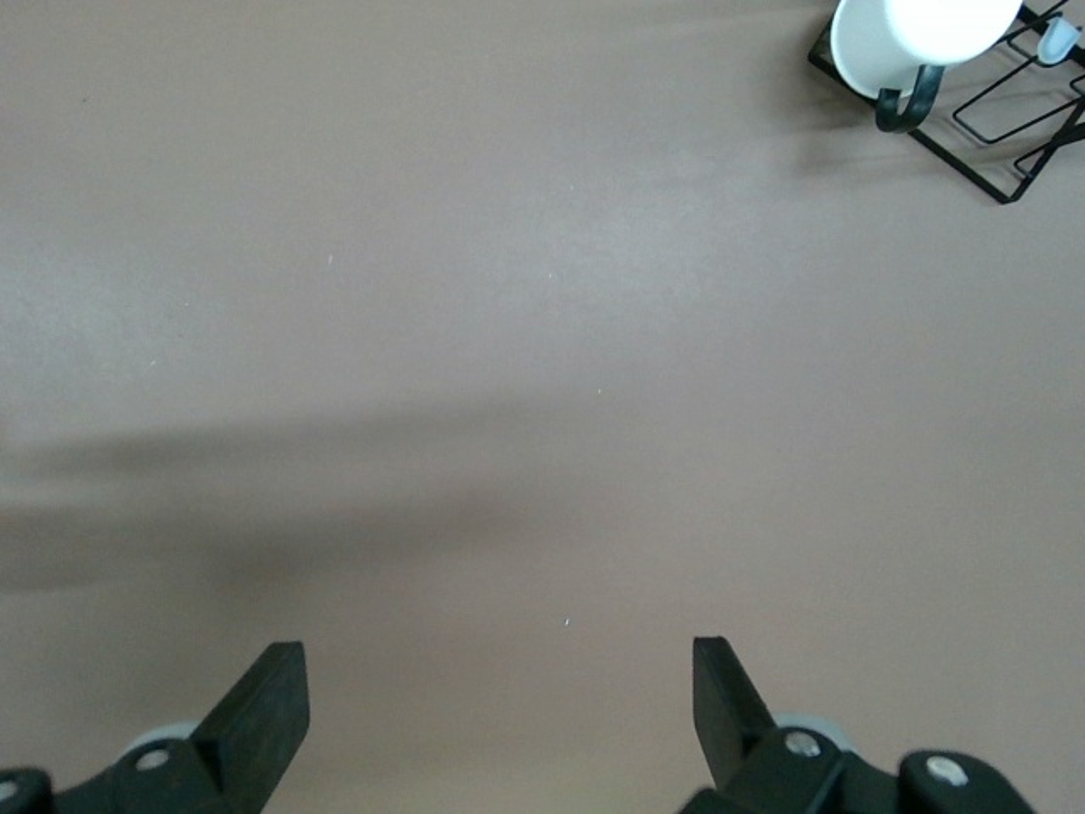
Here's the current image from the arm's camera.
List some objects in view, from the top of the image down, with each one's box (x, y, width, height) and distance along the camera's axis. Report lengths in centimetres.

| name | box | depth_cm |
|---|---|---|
| white mug | [831, 0, 191, 132] | 43.4 |
| black wire rack | [809, 0, 276, 204] | 56.2 |

